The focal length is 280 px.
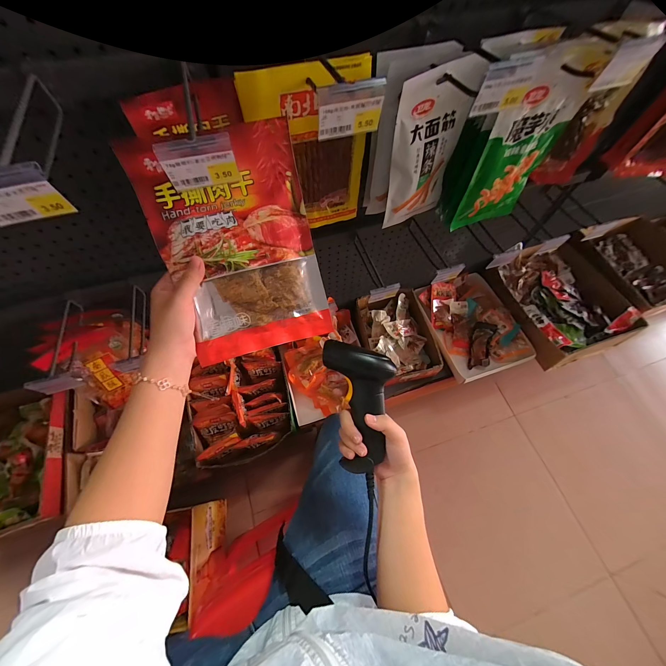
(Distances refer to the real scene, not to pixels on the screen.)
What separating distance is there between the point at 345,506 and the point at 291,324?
326mm

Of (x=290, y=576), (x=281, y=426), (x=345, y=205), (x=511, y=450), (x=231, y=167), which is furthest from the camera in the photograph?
(x=511, y=450)

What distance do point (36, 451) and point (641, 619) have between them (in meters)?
1.73

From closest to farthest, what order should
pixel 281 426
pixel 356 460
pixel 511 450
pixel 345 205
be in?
pixel 356 460 < pixel 345 205 < pixel 281 426 < pixel 511 450

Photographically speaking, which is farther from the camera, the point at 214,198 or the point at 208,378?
the point at 208,378

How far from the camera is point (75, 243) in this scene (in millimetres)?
484

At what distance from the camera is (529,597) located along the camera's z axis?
908 millimetres

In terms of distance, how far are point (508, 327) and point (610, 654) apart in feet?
3.14

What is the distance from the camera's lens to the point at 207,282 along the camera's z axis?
1.014 feet

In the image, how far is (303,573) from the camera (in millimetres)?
404

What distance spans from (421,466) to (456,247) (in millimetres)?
817

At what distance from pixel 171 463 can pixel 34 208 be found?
26.1 centimetres

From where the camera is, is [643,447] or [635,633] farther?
[643,447]

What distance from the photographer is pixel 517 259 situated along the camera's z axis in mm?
993

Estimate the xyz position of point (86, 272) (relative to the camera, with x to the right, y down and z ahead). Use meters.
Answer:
(-0.471, -0.116, 0.535)

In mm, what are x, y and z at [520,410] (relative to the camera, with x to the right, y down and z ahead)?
(682, 280, 1014)

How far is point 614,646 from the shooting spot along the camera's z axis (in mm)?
787

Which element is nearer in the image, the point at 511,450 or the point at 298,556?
the point at 298,556

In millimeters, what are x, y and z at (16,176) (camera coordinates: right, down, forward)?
(-244, -120, 216)

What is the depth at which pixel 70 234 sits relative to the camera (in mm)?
469

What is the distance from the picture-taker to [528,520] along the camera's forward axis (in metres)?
0.95

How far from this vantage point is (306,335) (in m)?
0.34

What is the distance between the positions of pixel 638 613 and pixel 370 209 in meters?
1.33
